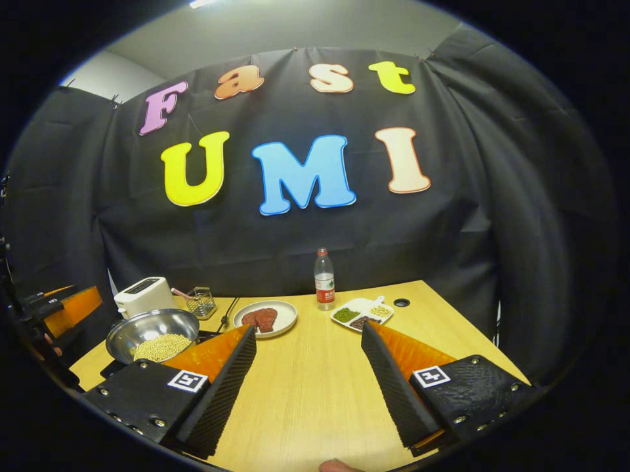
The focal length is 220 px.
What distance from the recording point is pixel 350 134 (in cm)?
70.7

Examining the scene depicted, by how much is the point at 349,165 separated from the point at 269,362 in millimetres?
744

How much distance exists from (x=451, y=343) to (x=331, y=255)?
0.528 meters

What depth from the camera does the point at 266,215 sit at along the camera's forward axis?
74.9cm

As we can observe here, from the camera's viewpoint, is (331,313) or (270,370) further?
(331,313)

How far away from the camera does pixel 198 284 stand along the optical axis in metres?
0.777

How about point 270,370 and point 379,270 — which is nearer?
point 270,370

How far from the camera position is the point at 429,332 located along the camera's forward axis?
0.436m

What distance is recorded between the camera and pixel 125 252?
671mm

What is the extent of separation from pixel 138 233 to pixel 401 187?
1121mm

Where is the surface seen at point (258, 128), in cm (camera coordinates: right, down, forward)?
(-21.8, -48.5, 71.2)

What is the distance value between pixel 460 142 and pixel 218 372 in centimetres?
101.1

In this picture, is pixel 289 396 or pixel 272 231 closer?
pixel 289 396

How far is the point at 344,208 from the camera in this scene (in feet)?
2.423

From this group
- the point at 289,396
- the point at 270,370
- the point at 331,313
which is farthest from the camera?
the point at 331,313

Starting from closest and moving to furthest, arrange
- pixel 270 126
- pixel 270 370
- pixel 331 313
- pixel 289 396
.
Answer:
pixel 289 396
pixel 270 370
pixel 331 313
pixel 270 126

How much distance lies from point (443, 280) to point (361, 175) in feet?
1.867

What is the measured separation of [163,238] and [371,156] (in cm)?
92.8

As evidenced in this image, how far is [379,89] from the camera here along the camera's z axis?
0.675 m

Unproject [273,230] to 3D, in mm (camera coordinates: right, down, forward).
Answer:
(-151, -23, 755)

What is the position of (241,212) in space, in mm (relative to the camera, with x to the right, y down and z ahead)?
(-275, -100, 747)

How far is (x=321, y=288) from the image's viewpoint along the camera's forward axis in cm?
63.4

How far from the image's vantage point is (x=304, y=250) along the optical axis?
762 millimetres
